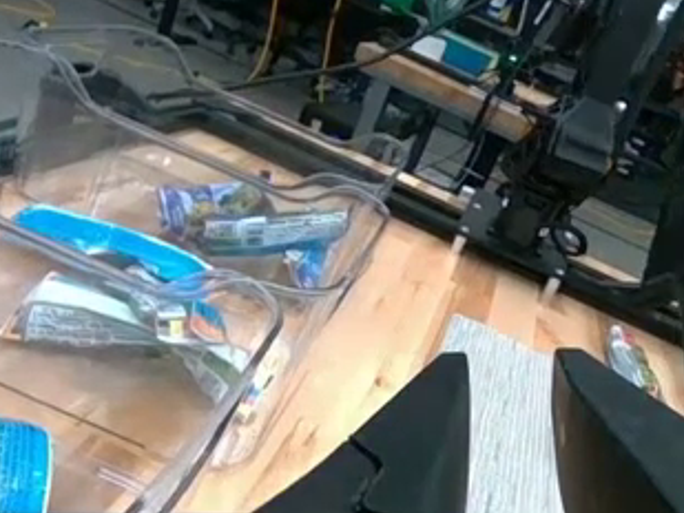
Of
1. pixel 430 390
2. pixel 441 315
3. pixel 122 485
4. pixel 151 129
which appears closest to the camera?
pixel 430 390

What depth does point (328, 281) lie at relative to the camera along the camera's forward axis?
545 mm

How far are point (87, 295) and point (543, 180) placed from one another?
0.478 meters

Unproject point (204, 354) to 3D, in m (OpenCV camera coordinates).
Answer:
(-0.069, 0.051, 0.384)

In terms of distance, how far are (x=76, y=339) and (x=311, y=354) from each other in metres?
0.142

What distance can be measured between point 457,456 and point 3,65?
1.504 ft

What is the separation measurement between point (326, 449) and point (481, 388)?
156 millimetres

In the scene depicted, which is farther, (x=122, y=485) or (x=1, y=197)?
(x=1, y=197)

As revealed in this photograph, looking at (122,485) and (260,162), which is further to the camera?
(260,162)

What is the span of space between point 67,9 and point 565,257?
3.969 meters

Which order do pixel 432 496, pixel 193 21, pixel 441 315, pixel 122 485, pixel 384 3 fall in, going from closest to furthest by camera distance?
pixel 432 496 < pixel 122 485 < pixel 441 315 < pixel 384 3 < pixel 193 21

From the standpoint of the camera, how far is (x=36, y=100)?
1.669ft

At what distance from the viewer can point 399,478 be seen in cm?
6.6

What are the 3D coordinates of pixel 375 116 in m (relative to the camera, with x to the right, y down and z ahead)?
(0.101, -0.403, 2.073)

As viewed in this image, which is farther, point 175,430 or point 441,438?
point 175,430

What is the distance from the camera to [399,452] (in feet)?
0.236

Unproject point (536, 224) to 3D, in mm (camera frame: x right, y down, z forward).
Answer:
(203, -33, 728)

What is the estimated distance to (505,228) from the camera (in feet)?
2.434

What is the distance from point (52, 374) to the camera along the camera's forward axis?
36.4cm

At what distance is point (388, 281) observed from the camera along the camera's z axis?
0.609 meters

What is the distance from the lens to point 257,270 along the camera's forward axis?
516 millimetres

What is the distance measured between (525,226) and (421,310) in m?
0.212

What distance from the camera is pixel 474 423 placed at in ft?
1.490
